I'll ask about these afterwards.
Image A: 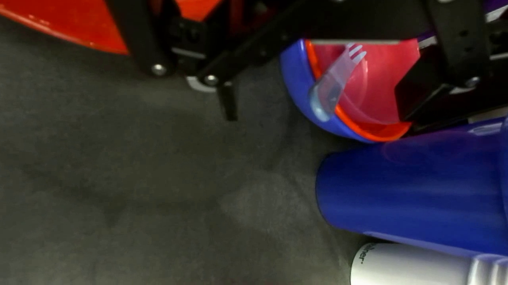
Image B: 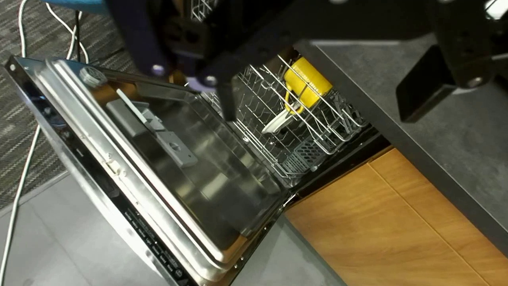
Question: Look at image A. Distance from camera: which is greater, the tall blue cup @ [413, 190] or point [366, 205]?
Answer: Between the tall blue cup @ [413, 190] and point [366, 205], the greater distance from the camera belongs to point [366, 205].

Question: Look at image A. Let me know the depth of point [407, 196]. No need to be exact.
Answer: Seen from the camera, point [407, 196] lies at a depth of 19 centimeters.

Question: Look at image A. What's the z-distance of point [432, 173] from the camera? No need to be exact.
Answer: Seen from the camera, point [432, 173] lies at a depth of 18 centimeters.

